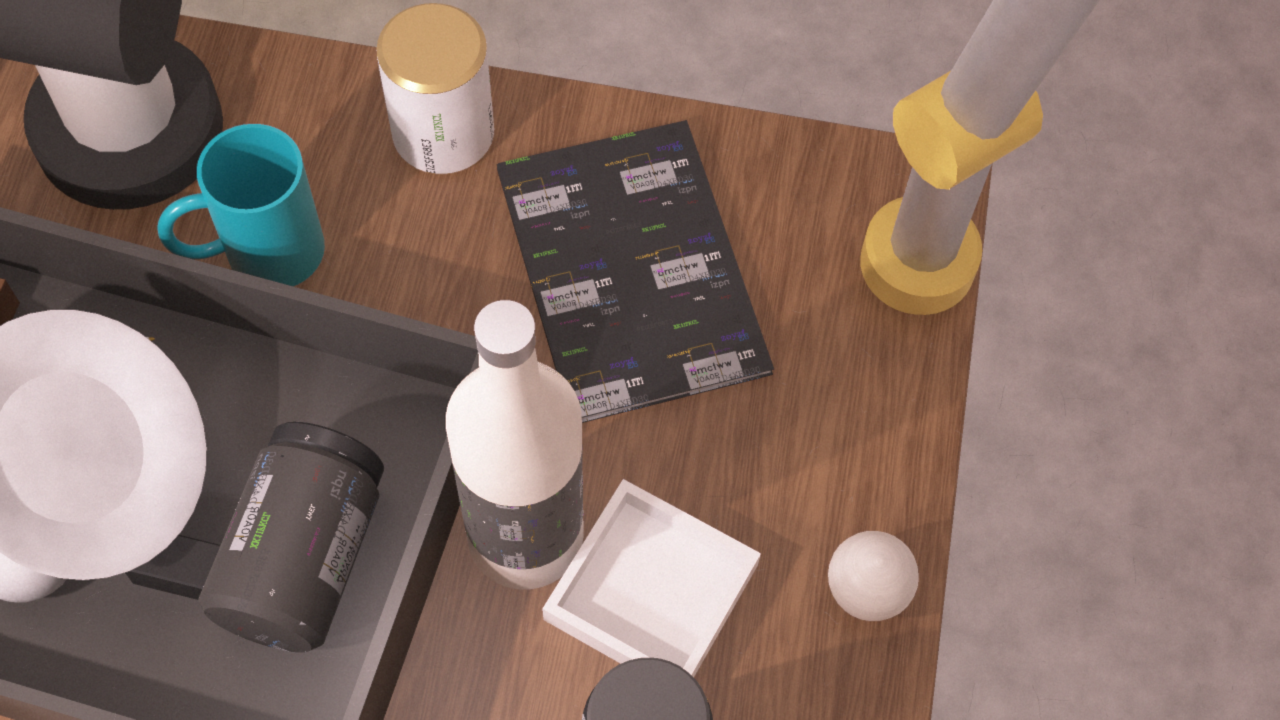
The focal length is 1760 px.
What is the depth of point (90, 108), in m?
1.180
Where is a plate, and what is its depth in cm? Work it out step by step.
Location: (92, 446)
Edges: (102, 577), (103, 316)
Size in pixels = sqrt((103 - 102)^2 + (577 - 316)^2) = 261 px
Real size ≈ 16.3 cm
Depth = focal length * real size / size in pixels = 1760 * 16.3 / 261 = 109.9 cm
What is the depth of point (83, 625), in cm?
111.4
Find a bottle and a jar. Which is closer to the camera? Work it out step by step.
Bottle: pixel (517, 455), depth ≈ 95.3 cm
Jar: pixel (294, 538), depth ≈ 105.9 cm
Compare the depths: 95.3 < 105.9
Closer to the camera: bottle
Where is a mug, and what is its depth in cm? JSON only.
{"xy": [253, 182], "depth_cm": 121.4}
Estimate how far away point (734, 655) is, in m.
1.119
